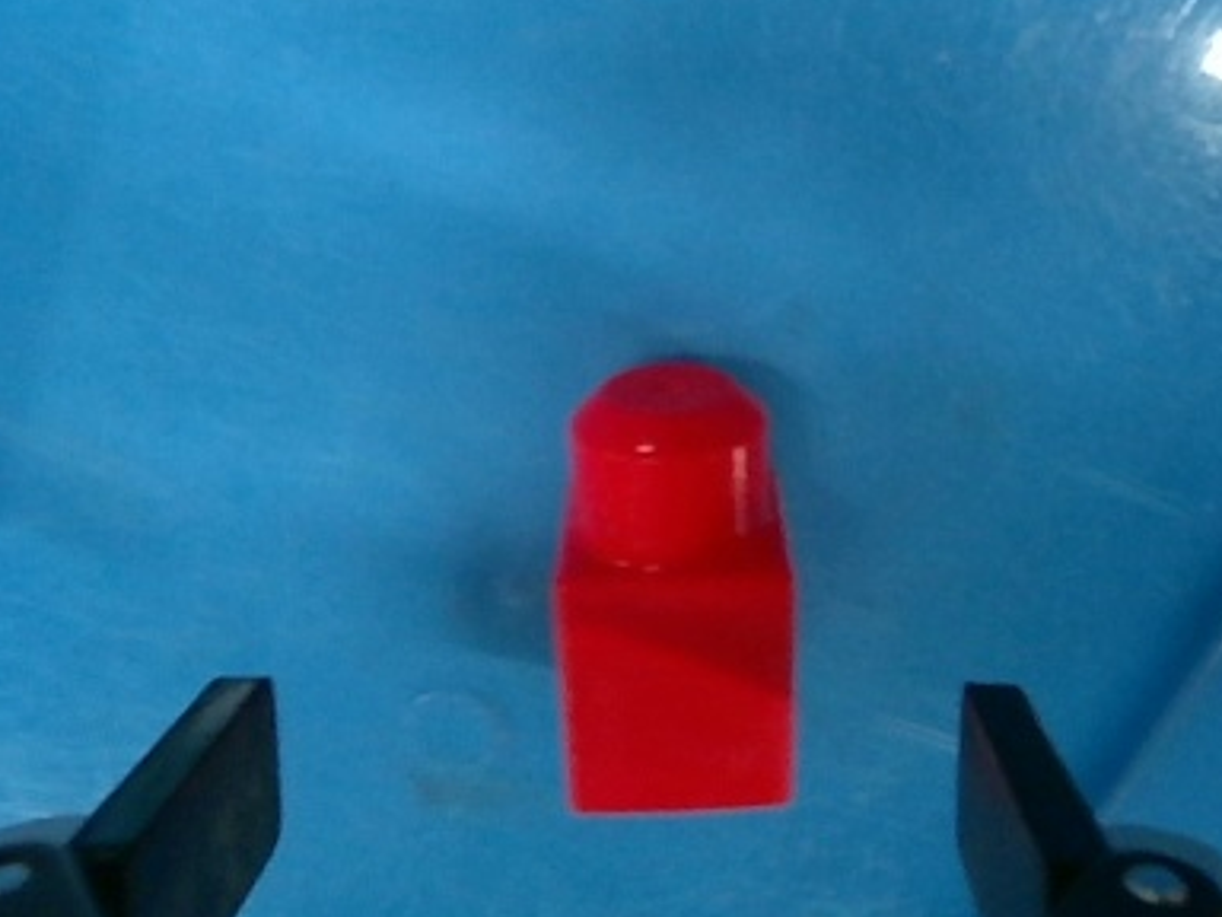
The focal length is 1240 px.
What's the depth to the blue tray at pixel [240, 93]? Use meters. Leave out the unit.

0.163

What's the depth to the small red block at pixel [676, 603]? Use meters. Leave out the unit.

0.152

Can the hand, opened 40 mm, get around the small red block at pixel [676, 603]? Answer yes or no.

Yes

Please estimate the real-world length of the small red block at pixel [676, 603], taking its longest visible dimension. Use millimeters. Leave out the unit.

60

